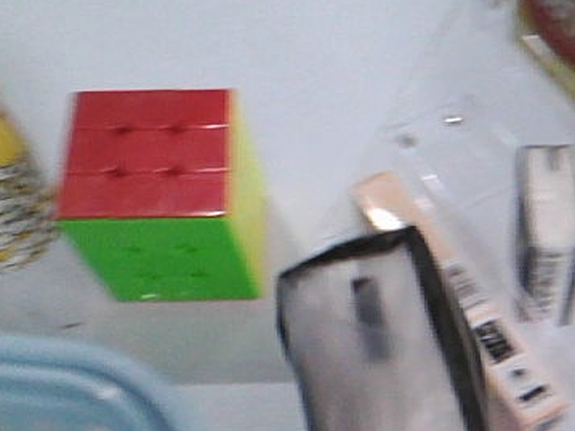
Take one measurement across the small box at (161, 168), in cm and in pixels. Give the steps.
True size: about 11.9 cm
Edges: (161, 90), (161, 298)
Size in pixels = 298 - 90 = 208 px
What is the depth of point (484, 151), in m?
0.53
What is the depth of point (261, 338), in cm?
46.7
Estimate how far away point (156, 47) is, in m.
0.58
